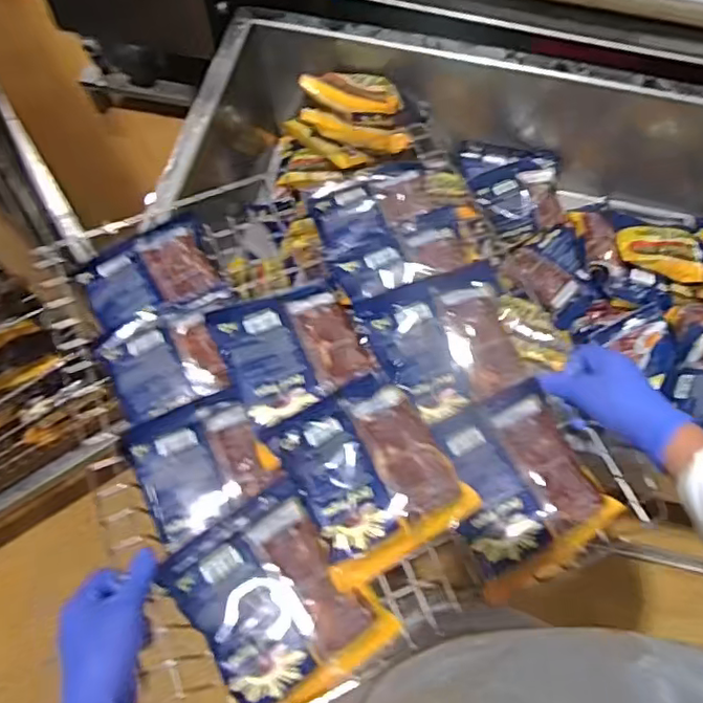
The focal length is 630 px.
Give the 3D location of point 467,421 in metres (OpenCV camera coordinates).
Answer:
(0.114, 0.068, 0.602)

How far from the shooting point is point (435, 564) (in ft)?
1.888

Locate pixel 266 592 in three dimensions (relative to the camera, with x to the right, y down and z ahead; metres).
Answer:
(-0.070, 0.204, 0.540)

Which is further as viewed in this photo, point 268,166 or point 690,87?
point 268,166

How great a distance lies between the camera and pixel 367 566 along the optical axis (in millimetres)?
554

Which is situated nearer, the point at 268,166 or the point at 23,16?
the point at 268,166

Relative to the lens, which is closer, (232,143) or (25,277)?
(25,277)

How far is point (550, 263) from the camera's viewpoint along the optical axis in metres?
0.894

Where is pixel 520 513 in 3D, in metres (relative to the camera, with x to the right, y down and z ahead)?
(0.153, 0.146, 0.556)

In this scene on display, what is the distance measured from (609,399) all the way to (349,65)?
0.602 metres

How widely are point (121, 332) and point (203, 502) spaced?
0.199m

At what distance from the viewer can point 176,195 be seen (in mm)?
769

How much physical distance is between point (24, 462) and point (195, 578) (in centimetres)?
79.1

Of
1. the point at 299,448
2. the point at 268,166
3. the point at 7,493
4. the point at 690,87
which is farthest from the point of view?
the point at 7,493

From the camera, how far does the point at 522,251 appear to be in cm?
91.0

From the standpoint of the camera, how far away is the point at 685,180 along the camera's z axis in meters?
0.946

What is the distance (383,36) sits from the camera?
0.845 metres

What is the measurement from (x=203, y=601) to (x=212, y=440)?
0.138m

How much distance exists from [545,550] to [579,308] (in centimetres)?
44.1

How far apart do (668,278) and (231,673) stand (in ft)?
2.475

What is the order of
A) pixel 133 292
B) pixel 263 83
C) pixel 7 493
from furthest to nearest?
pixel 7 493 → pixel 263 83 → pixel 133 292

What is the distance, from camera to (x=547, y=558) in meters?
0.548

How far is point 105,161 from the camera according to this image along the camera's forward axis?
1.851 meters
